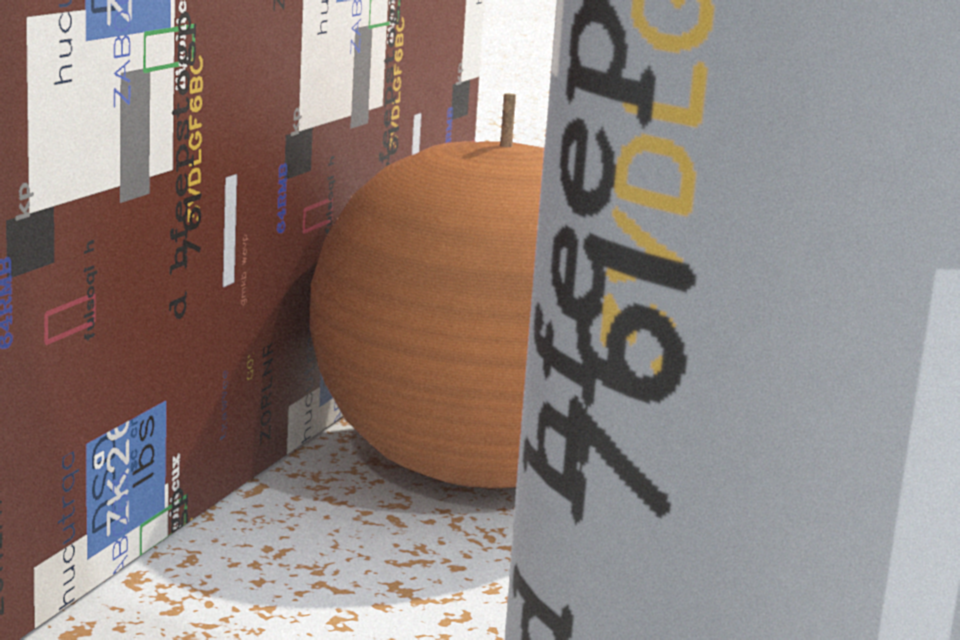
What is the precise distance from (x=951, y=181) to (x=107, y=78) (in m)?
0.151

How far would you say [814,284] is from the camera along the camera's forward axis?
0.432 ft

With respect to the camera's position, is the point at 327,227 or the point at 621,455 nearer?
the point at 621,455

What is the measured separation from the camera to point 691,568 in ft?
0.468

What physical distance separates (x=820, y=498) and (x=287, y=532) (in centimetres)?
17.0

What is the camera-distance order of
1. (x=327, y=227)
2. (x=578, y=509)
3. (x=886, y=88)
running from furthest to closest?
(x=327, y=227) > (x=578, y=509) > (x=886, y=88)

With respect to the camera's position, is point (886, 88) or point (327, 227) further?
point (327, 227)

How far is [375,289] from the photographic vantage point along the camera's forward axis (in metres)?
0.289

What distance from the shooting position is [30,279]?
0.766ft

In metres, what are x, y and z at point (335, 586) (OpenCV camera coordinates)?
(-0.025, 0.045, 0.272)

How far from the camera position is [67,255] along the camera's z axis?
0.241 meters

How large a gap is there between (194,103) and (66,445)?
0.061 meters

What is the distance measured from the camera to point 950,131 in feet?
0.416

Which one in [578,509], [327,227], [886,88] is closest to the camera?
[886,88]

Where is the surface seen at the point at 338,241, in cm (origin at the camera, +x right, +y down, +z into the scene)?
(-2.7, -1.5, 30.2)

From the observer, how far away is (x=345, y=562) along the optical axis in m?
0.282

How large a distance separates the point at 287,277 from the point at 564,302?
0.169 metres

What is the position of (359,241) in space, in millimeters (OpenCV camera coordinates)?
(-22, -15, 295)

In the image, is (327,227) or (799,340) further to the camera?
(327,227)

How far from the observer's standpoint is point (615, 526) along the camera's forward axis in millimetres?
147

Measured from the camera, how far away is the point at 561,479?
0.153 meters

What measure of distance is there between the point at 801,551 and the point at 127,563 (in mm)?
162

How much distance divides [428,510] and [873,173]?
18.8 centimetres
